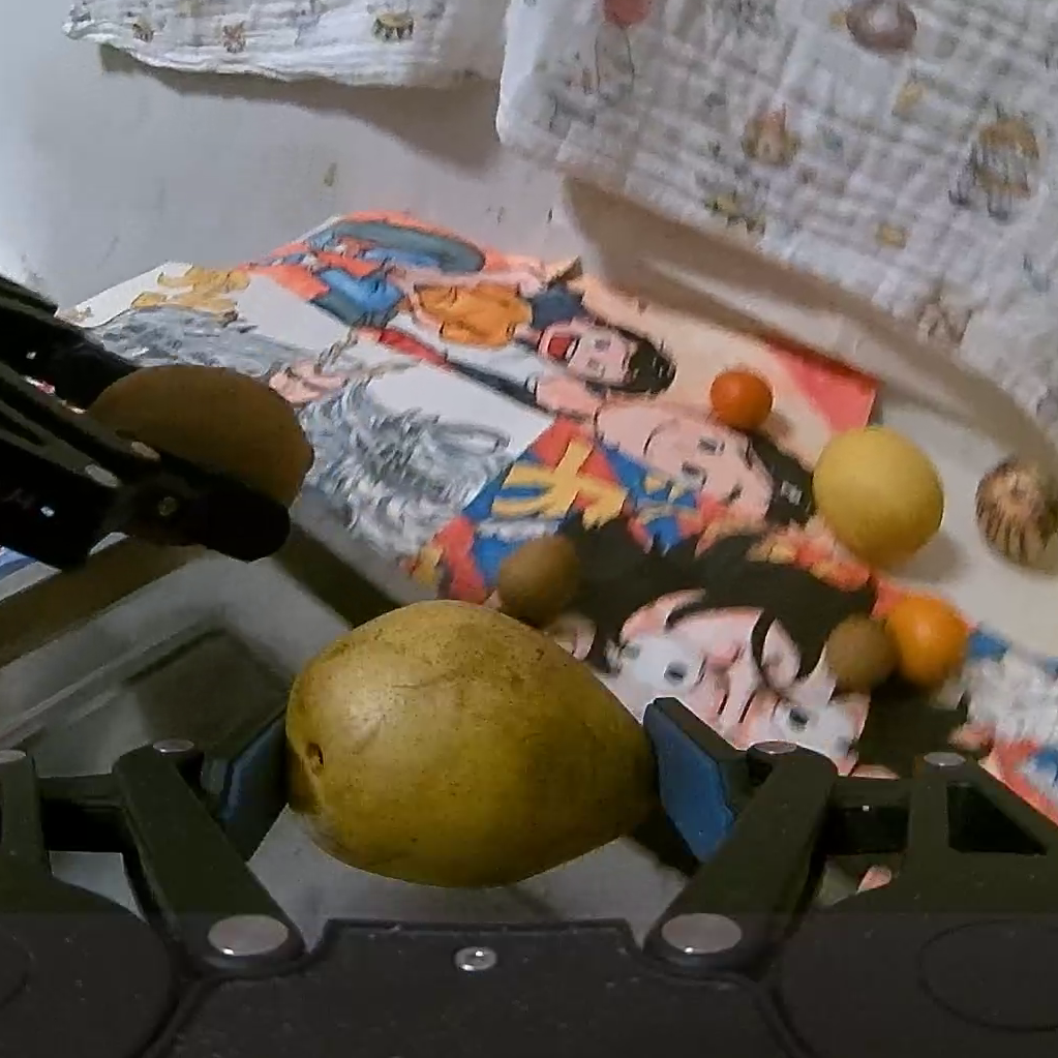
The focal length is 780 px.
**Question:** Verify: width of the yellow fruit at (453, 749) > 1 inch? Write 1 for yes and 0 for no.
**Answer:** 1

